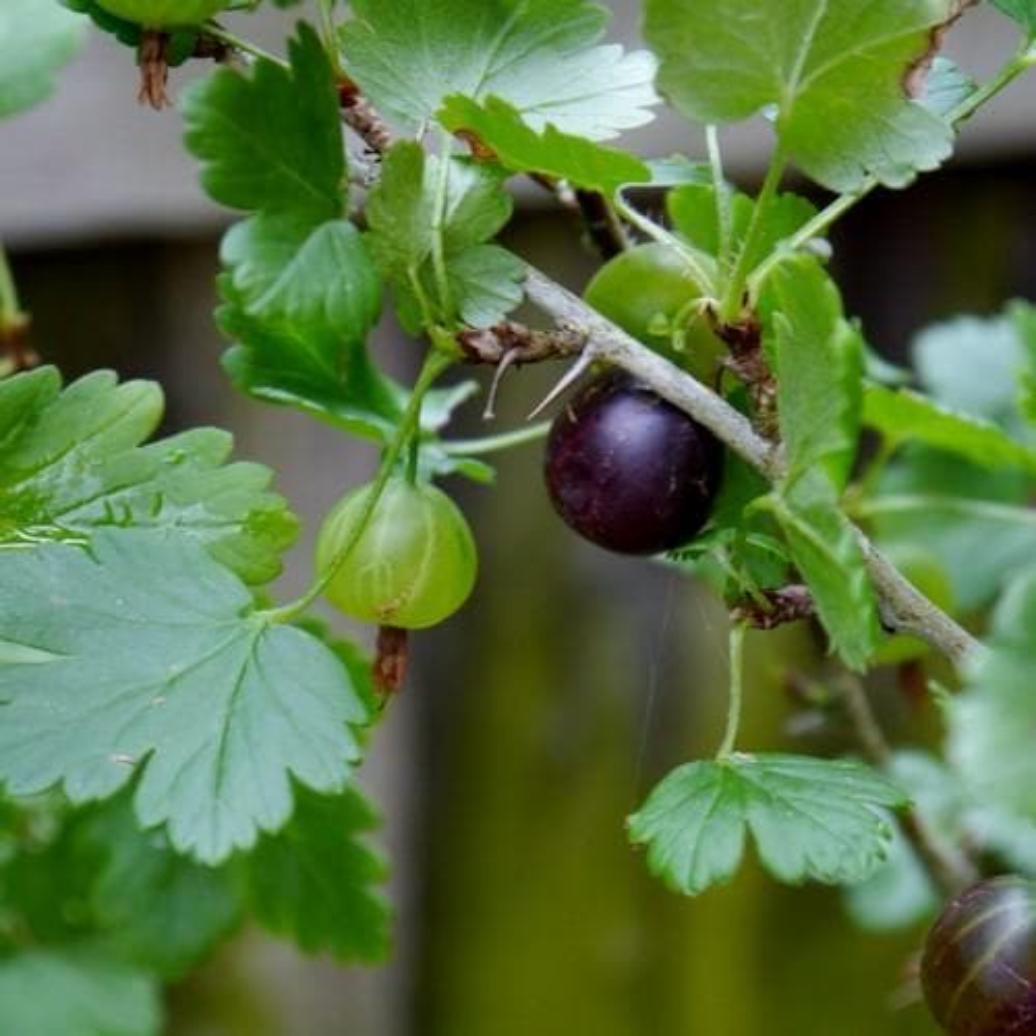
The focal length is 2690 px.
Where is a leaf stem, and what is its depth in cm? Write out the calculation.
Position in the image: (376, 485)
Edge pixels: (291, 620), (446, 355)
Size in pixels = √((446 - 291)² + (620 - 355)²) = 307 px
Real size ≈ 2.5 cm
Distance = focal length × real size / size in pixels = 2690 × 2.5 / 307 = 21.9 cm
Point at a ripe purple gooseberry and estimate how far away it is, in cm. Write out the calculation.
Position in the image: (630, 467)
Edge pixels: (568, 405), (695, 533)
Size in pixels = √((695 - 568)² + (533 - 405)²) = 180 px
Real size ≈ 1.5 cm
Distance = focal length × real size / size in pixels = 2690 × 1.5 / 180 = 22.4 cm
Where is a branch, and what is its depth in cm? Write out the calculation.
Position in the image: (751, 450)
Edge pixels: (531, 268), (974, 653)
Size in pixels = √((974 - 531)² + (653 - 268)²) = 587 px
Real size ≈ 4.8 cm
Distance = focal length × real size / size in pixels = 2690 × 4.8 / 587 = 22.0 cm
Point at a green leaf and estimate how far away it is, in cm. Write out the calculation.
Position in the image: (775, 817)
Edge pixels: (630, 827), (904, 804)
Size in pixels = √((904 - 630)² + (827 - 804)²) = 275 px
Real size ≈ 2.2 cm
Distance = focal length × real size / size in pixels = 2690 × 2.2 / 275 = 21.5 cm
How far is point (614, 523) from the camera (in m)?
0.225
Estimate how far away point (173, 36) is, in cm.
22.4
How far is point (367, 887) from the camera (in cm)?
28.9
